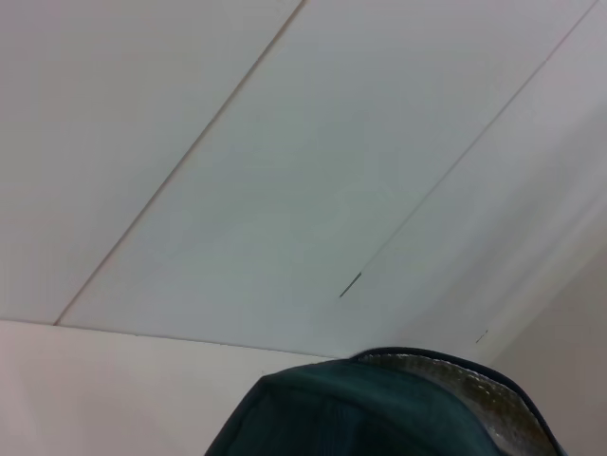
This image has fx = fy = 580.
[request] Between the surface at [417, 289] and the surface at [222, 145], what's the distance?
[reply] 56.1cm
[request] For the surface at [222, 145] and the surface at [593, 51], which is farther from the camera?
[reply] the surface at [593, 51]
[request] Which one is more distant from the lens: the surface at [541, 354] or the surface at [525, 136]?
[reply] the surface at [541, 354]
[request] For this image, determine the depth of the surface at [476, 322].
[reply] 128.7cm
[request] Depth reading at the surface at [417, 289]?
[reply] 93.3cm
